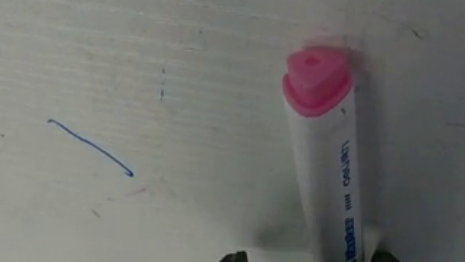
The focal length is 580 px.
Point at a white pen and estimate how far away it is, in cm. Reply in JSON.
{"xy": [318, 82], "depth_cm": 10.2}
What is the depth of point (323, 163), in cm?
11.3
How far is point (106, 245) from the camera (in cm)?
17.6
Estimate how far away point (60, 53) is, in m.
0.122
